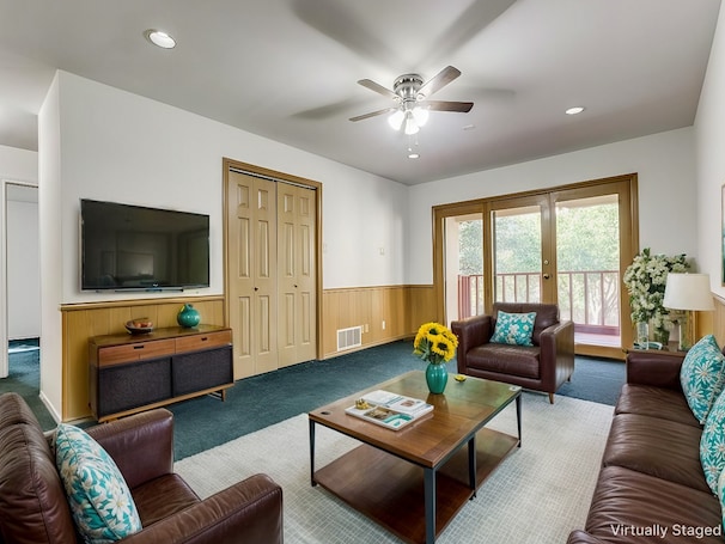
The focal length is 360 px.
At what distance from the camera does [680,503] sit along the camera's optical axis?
3.79 ft

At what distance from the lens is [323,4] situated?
215cm

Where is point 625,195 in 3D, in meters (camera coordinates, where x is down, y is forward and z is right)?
(-0.92, 4.40, 3.18)

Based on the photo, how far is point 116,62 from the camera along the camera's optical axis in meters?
2.70

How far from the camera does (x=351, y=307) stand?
5259 mm

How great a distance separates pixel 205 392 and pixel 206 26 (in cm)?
275

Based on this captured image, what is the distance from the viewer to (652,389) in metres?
2.23

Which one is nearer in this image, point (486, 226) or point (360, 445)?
point (360, 445)

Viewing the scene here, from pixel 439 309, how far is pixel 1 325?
225 inches

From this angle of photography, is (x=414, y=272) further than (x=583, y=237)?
Yes

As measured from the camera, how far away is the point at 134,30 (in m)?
2.37

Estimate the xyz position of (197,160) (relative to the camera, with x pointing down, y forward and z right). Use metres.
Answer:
(-1.09, 3.59, -1.61)

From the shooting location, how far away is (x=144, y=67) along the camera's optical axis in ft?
9.10

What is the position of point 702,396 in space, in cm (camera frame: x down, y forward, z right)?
(61, 175, 165)

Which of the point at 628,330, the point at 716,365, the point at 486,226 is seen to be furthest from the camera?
the point at 486,226

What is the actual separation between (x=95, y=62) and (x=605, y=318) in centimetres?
599

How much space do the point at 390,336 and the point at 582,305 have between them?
111 inches

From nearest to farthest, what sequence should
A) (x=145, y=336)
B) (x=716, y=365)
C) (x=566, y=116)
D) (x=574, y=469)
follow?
(x=716, y=365) → (x=574, y=469) → (x=145, y=336) → (x=566, y=116)

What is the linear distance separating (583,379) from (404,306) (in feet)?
9.98

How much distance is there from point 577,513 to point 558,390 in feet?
6.13

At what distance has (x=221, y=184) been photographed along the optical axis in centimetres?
377

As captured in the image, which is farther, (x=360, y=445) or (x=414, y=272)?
(x=414, y=272)

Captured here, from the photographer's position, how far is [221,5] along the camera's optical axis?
2146 millimetres
